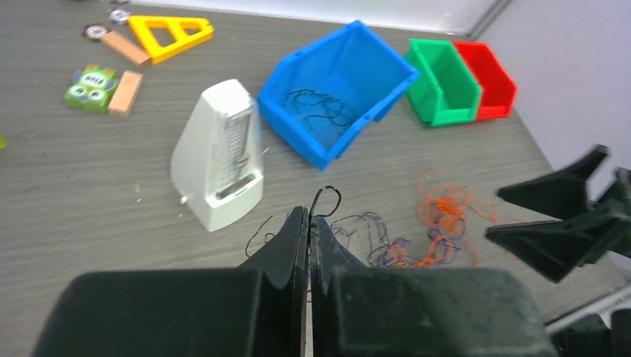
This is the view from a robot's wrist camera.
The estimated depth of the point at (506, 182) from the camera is 668 mm.
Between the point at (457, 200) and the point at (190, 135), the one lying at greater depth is the point at (457, 200).
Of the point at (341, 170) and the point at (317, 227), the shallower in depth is the point at (317, 227).
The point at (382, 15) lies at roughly 785 mm from the camera.
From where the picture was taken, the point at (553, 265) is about 326 mm away.
